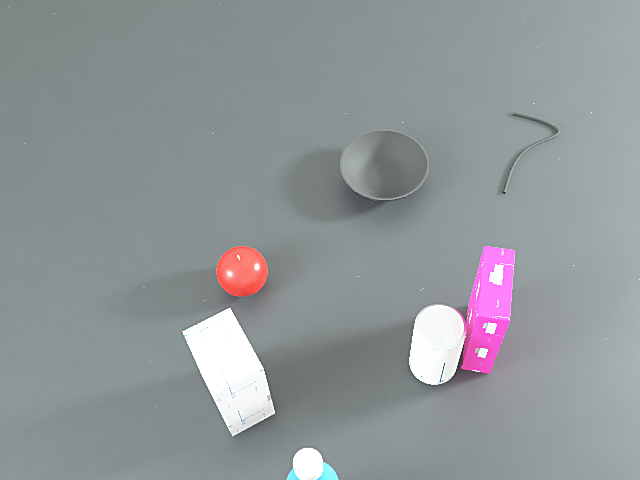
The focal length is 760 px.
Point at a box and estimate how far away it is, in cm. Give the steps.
Pixel: (231, 371)
Opposite edges: (206, 384), (257, 359)
Size in the image = sqrt((257 - 206)**2 + (384 - 359)**2) = 57 px
Actual size ~ 6.7 cm
Distance from the camera = focal length * actual size / size in the image = 760 * 6.7 / 57 = 89.3 cm
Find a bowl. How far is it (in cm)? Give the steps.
Pixel: (384, 165)
Opposite edges: (340, 165), (428, 165)
Size in the image = 428 - 340 = 88 px
Actual size ~ 14.0 cm
Distance from the camera = focal length * actual size / size in the image = 760 * 14.0 / 88 = 120.9 cm
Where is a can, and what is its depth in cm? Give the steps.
Pixel: (437, 343)
Opposite edges: (412, 339), (461, 349)
Size in the image = sqrt((461 - 412)**2 + (349 - 339)**2) = 50 px
Actual size ~ 6.3 cm
Distance from the camera = focal length * actual size / size in the image = 760 * 6.3 / 50 = 95.8 cm
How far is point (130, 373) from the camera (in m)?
1.08
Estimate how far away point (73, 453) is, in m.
1.03
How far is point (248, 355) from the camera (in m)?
0.92
